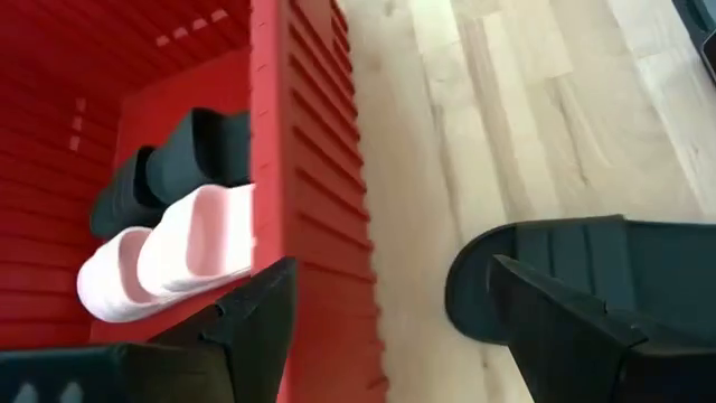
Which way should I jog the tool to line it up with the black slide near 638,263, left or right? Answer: Right.
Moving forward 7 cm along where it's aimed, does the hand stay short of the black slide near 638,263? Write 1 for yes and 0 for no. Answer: 1
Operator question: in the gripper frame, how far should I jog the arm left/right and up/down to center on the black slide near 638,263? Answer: 19.5 cm to the right, then 7.6 cm down.
